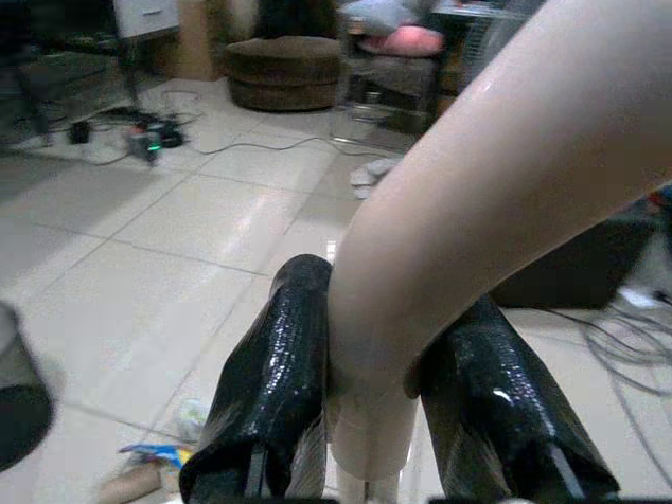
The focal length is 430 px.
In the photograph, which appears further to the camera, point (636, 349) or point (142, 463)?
point (636, 349)

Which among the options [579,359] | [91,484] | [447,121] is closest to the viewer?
[447,121]

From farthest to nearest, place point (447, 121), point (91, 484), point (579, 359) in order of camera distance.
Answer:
1. point (579, 359)
2. point (91, 484)
3. point (447, 121)

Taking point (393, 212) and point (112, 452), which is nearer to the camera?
point (393, 212)

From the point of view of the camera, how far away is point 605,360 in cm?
103.4

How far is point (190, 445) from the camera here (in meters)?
0.81

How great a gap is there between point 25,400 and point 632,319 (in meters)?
1.44

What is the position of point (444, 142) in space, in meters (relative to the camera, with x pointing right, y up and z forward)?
(0.015, 0.015, 0.058)

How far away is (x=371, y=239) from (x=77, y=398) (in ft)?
3.40

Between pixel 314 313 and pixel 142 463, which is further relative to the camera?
pixel 142 463

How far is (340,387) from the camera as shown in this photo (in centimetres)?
7.1

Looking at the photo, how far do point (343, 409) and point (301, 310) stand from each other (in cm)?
2.3

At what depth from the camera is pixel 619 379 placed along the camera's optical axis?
38.97 inches

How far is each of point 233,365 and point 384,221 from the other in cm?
3.0

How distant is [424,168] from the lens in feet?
0.20

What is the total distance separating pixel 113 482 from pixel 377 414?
88.1 centimetres

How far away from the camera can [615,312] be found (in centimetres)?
117.2

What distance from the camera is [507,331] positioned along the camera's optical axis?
65mm

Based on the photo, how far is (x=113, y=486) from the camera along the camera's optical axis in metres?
0.76

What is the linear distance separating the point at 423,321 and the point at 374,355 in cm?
1.0

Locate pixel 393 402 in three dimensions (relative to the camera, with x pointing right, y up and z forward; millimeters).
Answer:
(10, -27, 77)

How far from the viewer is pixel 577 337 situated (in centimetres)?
108.8

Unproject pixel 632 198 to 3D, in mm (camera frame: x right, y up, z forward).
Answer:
(44, 8, 64)
